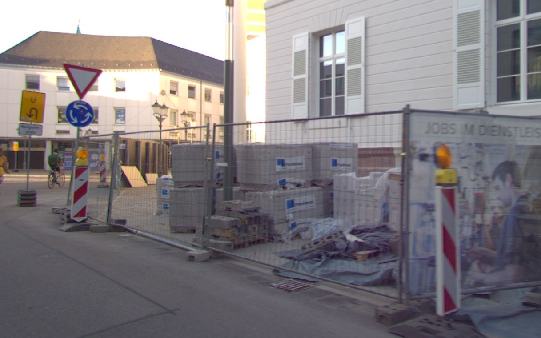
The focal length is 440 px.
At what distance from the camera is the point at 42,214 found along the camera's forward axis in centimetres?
1179

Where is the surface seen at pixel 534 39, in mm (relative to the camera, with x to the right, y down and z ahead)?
(5636, -2680, 8774)

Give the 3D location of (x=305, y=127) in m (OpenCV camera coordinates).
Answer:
(1.11, -1.26, 13.85)

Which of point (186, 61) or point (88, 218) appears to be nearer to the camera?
point (88, 218)

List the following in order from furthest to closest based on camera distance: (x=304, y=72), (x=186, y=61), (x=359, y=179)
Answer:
(x=186, y=61) → (x=304, y=72) → (x=359, y=179)

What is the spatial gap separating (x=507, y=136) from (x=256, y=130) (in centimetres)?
4046

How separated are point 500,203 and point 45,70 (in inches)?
2324

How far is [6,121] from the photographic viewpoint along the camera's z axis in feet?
177

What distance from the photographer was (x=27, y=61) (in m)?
55.6

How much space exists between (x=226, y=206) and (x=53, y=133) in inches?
2114

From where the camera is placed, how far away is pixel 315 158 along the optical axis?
8.77m

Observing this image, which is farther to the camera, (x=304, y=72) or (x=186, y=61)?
(x=186, y=61)

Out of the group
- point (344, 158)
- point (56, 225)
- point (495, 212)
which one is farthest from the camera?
point (56, 225)

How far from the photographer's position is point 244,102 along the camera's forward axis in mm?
23966

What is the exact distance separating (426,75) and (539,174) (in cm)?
671

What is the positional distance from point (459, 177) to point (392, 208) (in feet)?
11.9

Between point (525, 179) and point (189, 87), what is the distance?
59.3 metres

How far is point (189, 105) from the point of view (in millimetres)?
58613

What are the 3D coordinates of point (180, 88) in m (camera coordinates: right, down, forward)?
(-11.19, -9.87, 57.17)

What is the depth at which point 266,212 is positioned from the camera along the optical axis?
7.84m

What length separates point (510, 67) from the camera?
9246mm

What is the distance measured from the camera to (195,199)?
349 inches

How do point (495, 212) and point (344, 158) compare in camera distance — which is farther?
point (344, 158)
